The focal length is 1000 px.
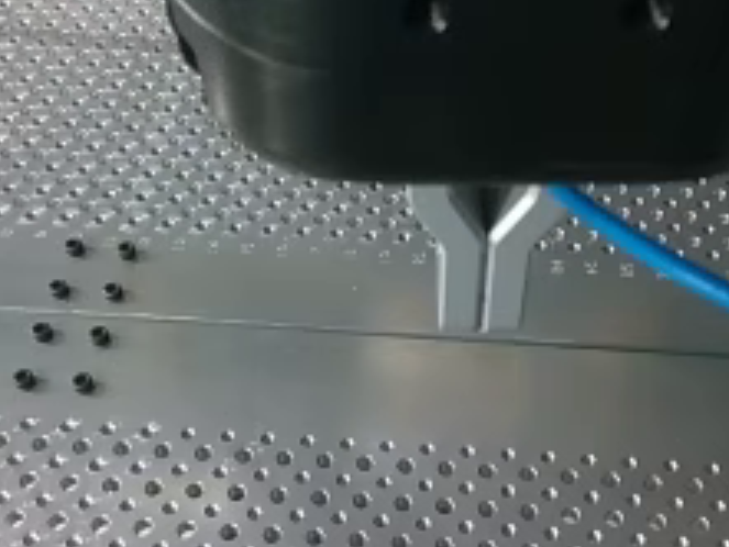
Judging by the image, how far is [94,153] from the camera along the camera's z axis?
63.5 cm

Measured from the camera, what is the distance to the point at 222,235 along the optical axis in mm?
590

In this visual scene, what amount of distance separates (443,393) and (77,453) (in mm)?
184

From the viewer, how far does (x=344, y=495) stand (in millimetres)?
483

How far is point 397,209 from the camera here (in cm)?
60.3

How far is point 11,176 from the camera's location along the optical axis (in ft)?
2.04

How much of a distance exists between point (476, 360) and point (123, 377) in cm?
18.5

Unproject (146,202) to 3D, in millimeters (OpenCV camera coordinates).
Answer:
(-131, -43, 608)

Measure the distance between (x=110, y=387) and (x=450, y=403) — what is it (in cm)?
17.5

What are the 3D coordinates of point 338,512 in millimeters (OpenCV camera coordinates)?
(-12, 113, 478)

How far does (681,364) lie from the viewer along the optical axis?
52.8 centimetres

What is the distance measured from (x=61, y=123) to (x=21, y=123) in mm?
25

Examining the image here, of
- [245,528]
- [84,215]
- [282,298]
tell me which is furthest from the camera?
[84,215]

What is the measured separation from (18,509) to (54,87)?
0.31m

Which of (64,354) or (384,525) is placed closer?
(384,525)

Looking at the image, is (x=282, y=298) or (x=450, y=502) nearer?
(x=450, y=502)

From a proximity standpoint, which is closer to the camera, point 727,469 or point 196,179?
point 727,469

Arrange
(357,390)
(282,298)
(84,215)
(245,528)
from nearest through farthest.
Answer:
(245,528)
(357,390)
(282,298)
(84,215)

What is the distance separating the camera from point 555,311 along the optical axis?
21.72 inches

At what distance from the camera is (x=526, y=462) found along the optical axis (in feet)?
1.61

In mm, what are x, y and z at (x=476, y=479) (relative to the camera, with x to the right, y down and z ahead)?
(55, 100, 487)

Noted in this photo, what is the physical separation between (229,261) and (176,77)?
17.1 centimetres

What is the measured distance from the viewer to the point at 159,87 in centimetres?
67.4
